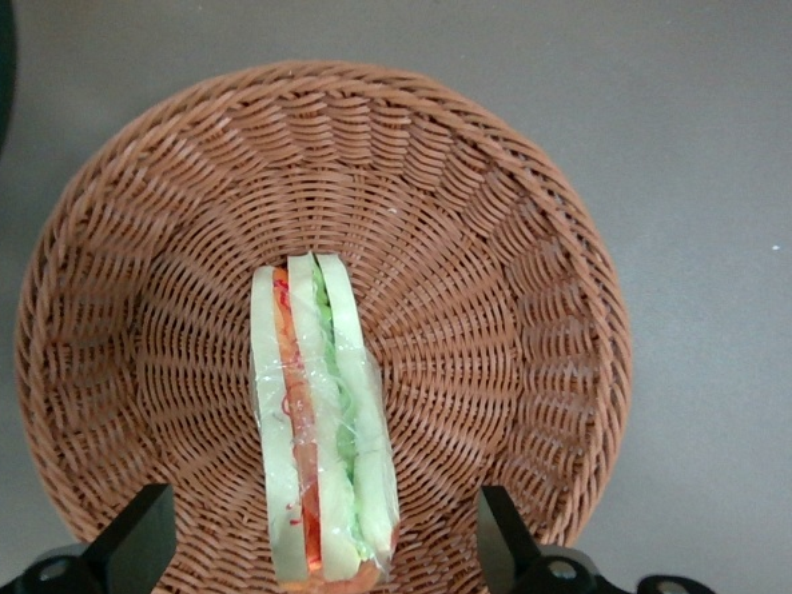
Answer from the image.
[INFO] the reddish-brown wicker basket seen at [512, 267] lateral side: right
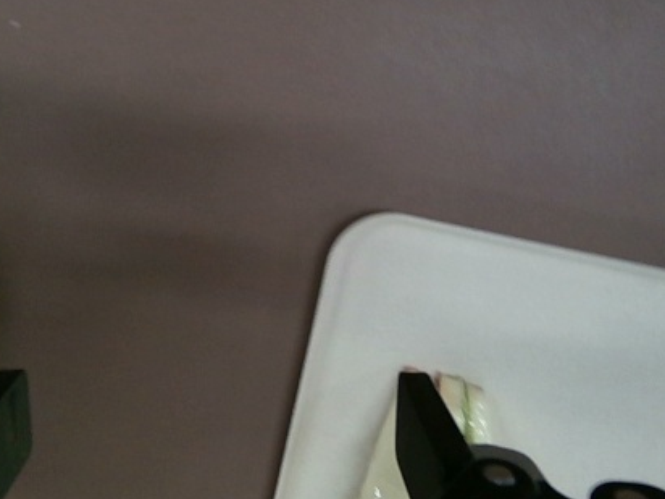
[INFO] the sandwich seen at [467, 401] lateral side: right
